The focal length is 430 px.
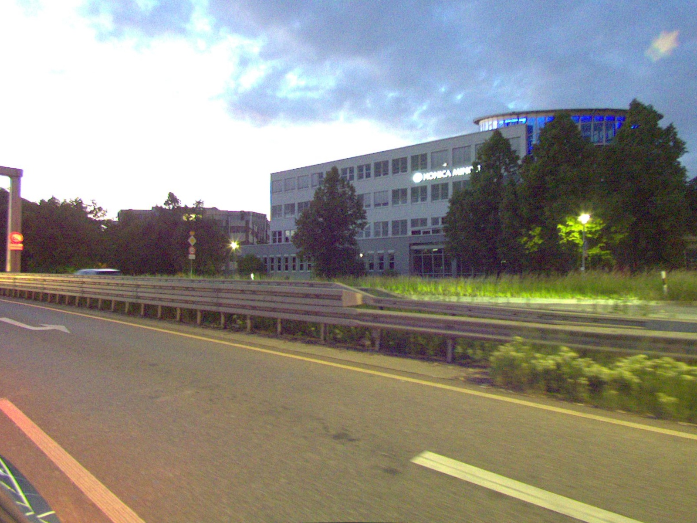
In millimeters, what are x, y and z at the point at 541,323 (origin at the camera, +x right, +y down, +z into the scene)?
(2539, 794, 5677)

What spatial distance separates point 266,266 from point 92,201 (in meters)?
32.2

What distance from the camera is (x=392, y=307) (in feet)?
23.5

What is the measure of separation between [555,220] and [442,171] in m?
23.7

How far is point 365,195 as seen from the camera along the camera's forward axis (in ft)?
180

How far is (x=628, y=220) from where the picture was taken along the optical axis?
996 inches

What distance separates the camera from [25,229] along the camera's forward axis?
4946 cm

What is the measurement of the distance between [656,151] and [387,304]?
2734 centimetres

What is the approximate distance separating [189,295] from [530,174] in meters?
23.3

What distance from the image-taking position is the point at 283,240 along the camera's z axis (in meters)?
63.2

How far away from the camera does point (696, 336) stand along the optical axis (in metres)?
4.69

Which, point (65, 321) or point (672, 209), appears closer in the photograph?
point (65, 321)

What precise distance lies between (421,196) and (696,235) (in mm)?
27347

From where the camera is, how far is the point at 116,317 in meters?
13.1

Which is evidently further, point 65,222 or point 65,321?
point 65,222

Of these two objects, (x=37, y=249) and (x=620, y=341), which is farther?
(x=37, y=249)

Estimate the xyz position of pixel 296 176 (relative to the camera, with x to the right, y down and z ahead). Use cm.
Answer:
(-733, -1178, 6193)

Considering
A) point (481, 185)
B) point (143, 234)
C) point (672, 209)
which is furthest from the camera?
point (143, 234)

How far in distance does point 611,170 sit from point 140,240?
5893 centimetres

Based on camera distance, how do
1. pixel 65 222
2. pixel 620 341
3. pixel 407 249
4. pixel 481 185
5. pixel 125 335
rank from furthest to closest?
pixel 65 222
pixel 407 249
pixel 481 185
pixel 125 335
pixel 620 341

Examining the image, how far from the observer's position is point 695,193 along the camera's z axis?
2674 centimetres

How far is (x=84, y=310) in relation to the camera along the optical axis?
50.1 ft

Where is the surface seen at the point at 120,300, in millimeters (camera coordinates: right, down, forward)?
(-6850, 1127, 13202)
